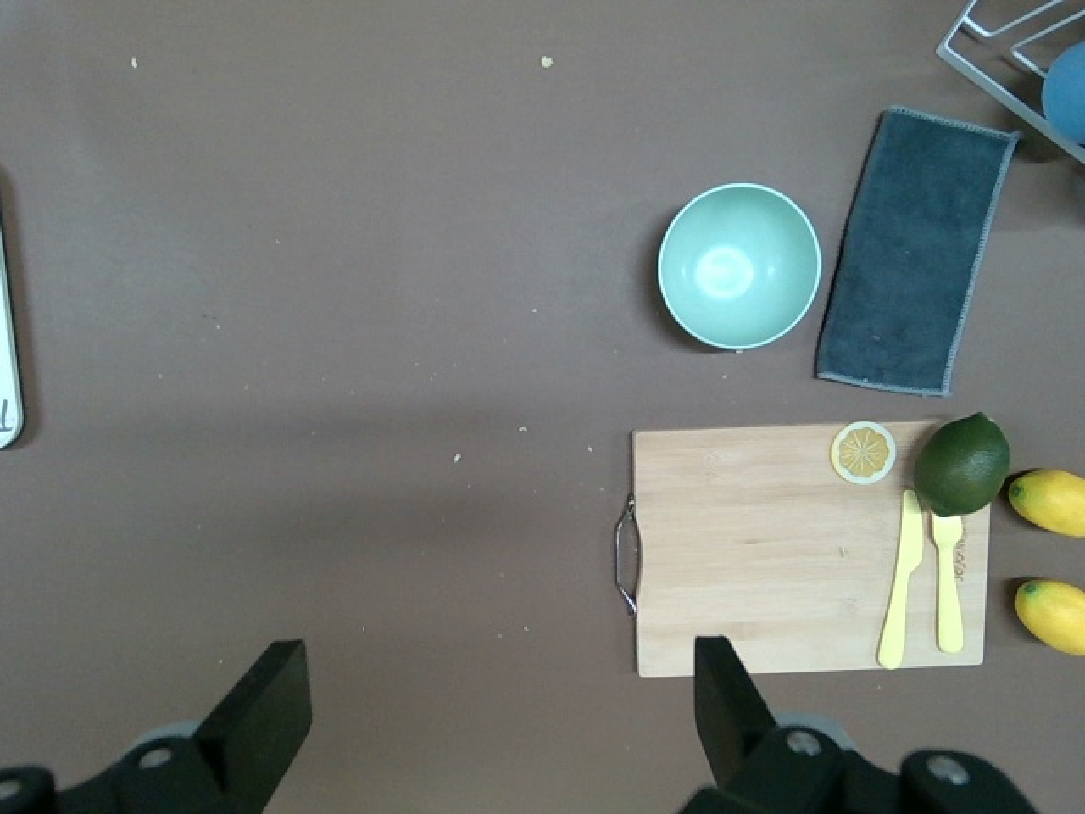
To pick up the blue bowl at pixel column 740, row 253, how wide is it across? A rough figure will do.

13 cm

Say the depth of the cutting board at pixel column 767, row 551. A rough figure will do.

60 cm

